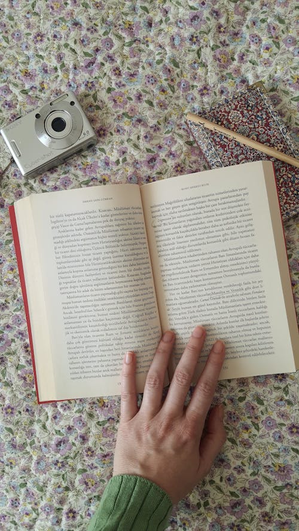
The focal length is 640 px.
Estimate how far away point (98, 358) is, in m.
0.633
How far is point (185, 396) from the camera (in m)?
0.619
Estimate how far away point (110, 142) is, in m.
0.661
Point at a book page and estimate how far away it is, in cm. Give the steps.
Location: (90, 288)
Endpoints: (88, 188), (94, 396)
Size in pixels = √((94 − 88)² + (396 − 188)²) = 208 px
Physical size ≈ 20.5 cm
Distance from the camera = focal length × physical size / size in pixels = 640 × 20.5 / 208 = 63.1 cm
